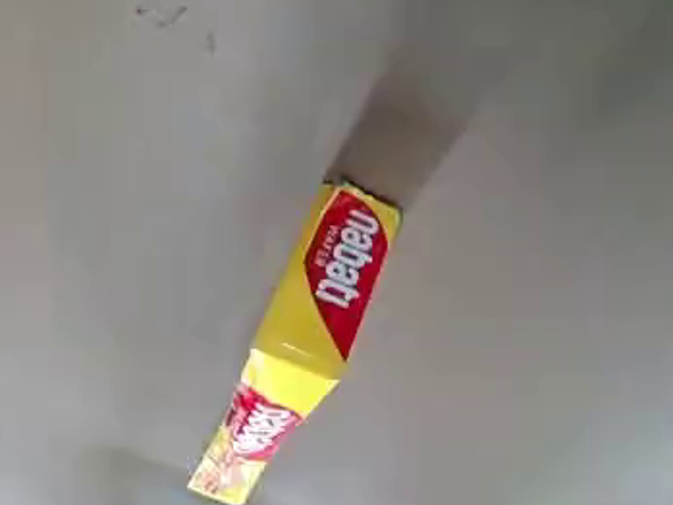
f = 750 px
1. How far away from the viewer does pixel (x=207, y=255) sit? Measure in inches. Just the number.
15.3
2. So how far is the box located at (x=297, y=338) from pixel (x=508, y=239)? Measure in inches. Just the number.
4.3
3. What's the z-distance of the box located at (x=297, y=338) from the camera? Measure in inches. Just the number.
11.1
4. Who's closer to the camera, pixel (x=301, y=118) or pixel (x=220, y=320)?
pixel (x=301, y=118)
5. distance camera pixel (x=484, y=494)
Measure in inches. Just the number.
22.2
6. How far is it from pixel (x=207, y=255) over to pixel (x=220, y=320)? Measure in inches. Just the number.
2.5
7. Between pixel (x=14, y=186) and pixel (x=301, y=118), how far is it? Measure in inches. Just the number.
6.6
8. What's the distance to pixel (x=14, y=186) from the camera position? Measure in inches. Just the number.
14.7
